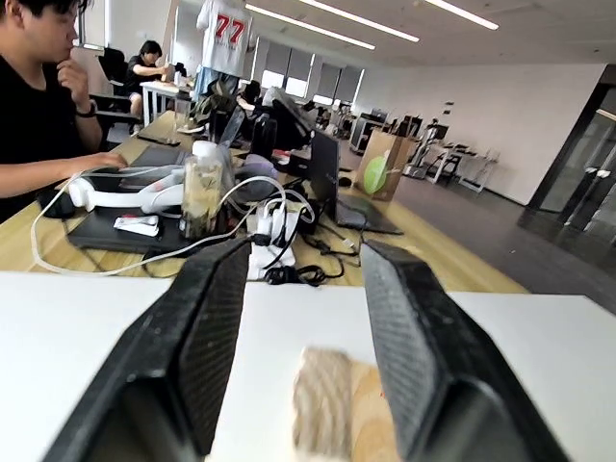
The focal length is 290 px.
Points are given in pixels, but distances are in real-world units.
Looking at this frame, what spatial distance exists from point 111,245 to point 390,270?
0.584 metres

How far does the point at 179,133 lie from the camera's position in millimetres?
1524

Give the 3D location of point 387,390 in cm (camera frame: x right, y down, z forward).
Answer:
(2.1, 3.9, 7.4)

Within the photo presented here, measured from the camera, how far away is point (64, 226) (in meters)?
0.558

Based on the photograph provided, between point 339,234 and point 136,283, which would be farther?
point 339,234

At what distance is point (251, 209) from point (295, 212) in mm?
113

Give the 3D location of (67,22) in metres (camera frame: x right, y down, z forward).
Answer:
(-0.641, -0.582, 0.766)

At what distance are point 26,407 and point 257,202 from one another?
1.717 feet

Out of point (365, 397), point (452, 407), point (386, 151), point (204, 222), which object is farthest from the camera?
point (386, 151)

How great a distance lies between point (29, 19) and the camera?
71.1cm

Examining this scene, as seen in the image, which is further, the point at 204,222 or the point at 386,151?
the point at 386,151

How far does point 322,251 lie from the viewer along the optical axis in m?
0.725

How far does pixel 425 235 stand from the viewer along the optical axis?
1.049 metres

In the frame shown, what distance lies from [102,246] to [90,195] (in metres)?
0.132

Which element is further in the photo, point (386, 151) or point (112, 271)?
point (386, 151)

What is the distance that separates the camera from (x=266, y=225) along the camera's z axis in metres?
0.650

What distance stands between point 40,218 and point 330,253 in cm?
60.3

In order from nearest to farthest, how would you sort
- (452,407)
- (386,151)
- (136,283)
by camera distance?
(452,407) → (136,283) → (386,151)

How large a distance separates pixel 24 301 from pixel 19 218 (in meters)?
0.272

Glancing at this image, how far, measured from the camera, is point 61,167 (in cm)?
73.6

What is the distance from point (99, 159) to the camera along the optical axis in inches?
30.48

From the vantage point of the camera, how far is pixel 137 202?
594mm

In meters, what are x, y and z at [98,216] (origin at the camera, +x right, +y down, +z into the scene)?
(-0.412, -0.045, 0.582)
